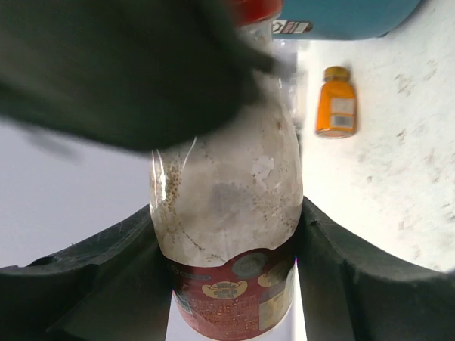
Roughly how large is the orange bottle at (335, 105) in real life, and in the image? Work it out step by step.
True size ≈ 11.9 cm
Edges: (335, 137), (337, 67)
Apparent size = √((337 − 335)² + (137 − 67)²) = 70 px
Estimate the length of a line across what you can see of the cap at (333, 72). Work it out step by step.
True size ≈ 4.1 cm
Edges: (324, 72), (349, 72)
Apparent size = 349 − 324 = 25 px
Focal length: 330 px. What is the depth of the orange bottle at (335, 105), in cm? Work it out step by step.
Distance = focal length × true size / apparent size = 330 × 11.9 / 70 = 56.1 cm
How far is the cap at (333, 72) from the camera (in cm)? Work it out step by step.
Distance = focal length × true size / apparent size = 330 × 4.1 / 25 = 54.1 cm
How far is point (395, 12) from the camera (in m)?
0.39
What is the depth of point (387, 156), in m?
0.47
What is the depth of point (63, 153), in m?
0.66
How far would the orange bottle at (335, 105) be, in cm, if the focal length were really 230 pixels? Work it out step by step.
Distance = focal length × true size / apparent size = 230 × 11.9 / 70 = 39.1 cm
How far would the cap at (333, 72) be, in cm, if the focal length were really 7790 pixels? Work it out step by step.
Distance = focal length × true size / apparent size = 7790 × 4.1 / 25 = 1277.6 cm
